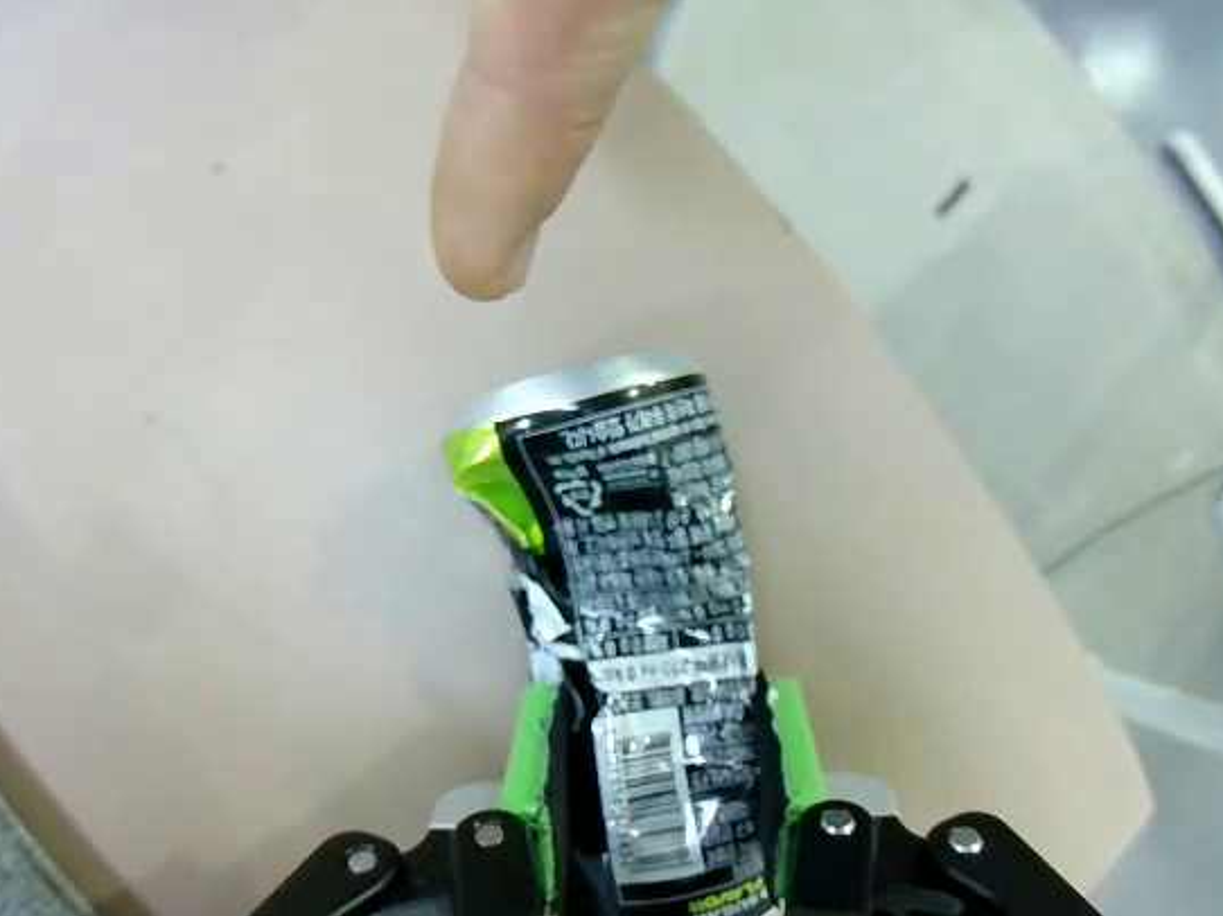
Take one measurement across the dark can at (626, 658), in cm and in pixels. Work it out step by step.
Actual size: about 3.9 cm
Edges: (535, 680), (752, 628)
Apparent size = sqrt((752 - 535)^2 + (680 - 628)^2) = 223 px
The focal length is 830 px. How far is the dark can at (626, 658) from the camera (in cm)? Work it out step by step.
Distance = focal length * actual size / apparent size = 830 * 3.9 / 223 = 14.5 cm
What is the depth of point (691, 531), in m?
0.14
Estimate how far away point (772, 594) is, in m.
0.19
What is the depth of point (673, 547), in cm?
13.8
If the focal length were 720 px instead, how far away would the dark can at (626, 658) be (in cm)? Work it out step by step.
Distance = focal length * actual size / apparent size = 720 * 3.9 / 223 = 12.6 cm
